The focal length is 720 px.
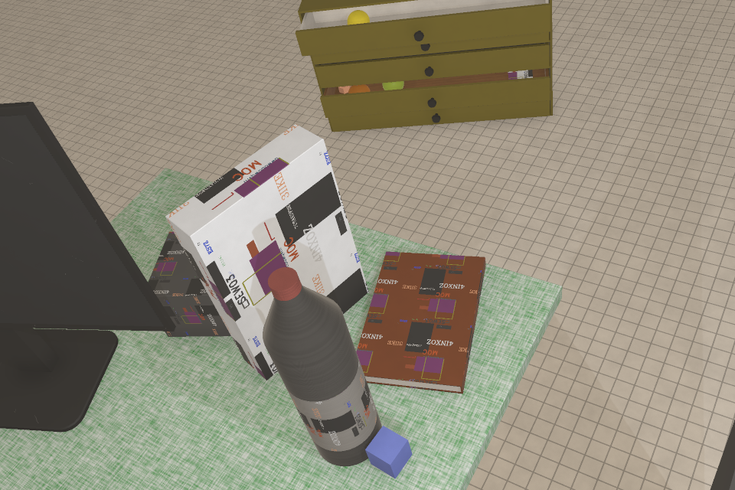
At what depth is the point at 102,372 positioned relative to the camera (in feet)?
3.490

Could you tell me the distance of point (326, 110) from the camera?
7.576 feet

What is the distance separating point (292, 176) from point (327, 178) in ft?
0.193

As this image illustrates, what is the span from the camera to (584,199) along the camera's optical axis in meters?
2.005

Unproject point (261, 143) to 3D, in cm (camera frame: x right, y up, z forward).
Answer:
(-36.2, 34.6, 246.5)

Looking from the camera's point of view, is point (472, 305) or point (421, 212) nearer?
point (472, 305)

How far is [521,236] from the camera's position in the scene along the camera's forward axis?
195.5 centimetres

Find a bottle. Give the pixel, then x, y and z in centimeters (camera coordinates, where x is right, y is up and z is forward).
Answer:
(320, 369), at (-4.9, -12.8, 74.5)

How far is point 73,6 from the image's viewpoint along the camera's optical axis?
11.525ft

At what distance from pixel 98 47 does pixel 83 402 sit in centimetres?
252.3

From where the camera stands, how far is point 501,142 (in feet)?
7.335

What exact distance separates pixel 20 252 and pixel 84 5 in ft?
10.017

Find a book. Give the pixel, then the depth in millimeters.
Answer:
[422,321], 1003 millimeters

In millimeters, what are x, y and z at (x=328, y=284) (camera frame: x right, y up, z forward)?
(-55, -55, 1003)

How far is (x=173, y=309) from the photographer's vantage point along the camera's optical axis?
1.039 m

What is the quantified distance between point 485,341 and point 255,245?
0.342 meters

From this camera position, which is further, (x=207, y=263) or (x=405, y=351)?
(x=405, y=351)

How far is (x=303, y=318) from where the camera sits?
71.6 centimetres
